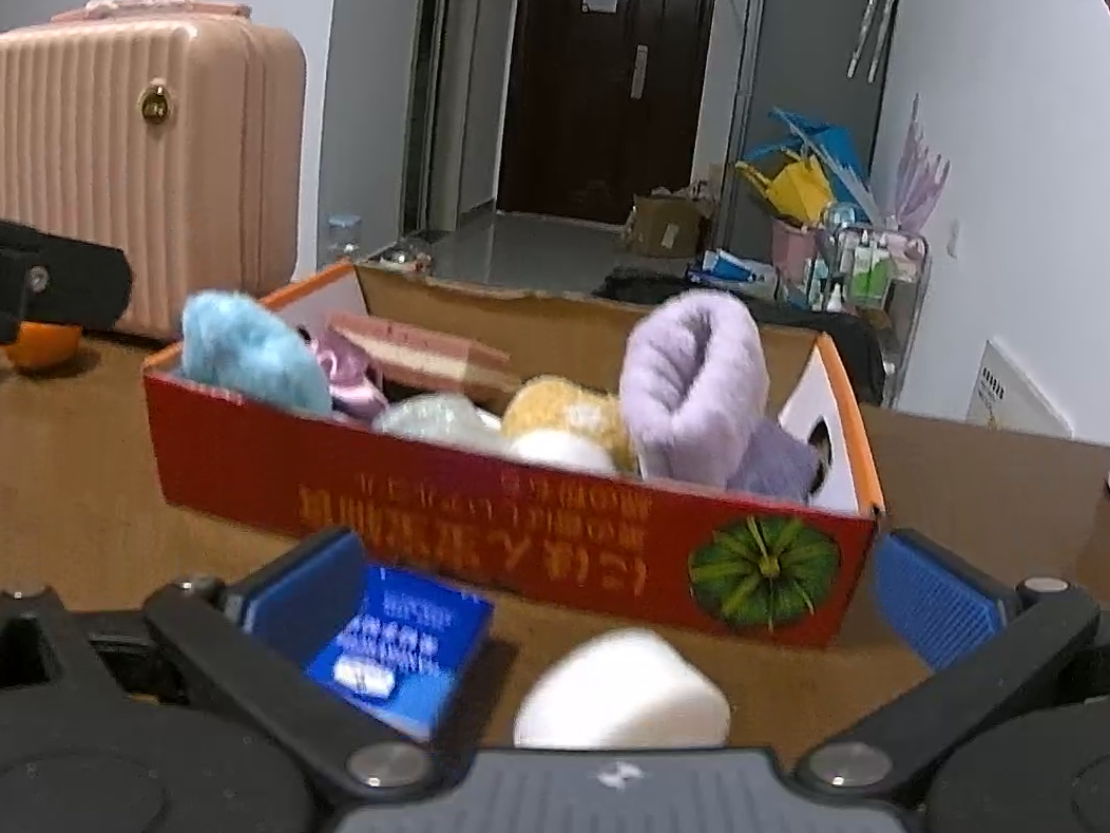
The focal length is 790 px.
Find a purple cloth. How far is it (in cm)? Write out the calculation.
Position in the image: (694, 376)
Edge pixels: (620, 376), (766, 396)
Size in the image = √((766 − 620)² + (396 − 376)²) = 147 px
Physical size ≈ 6.4 cm
Depth = focal length × physical size ÷ size in the image = 790 × 6.4 ÷ 147 = 34.4 cm
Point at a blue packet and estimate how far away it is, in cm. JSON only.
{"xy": [401, 657], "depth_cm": 24.0}
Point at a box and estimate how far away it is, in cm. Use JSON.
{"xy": [624, 547], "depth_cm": 29.9}
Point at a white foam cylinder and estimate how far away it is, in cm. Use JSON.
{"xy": [624, 689], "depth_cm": 19.9}
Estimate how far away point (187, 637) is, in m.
0.071
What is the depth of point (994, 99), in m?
1.536
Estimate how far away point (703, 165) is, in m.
4.673
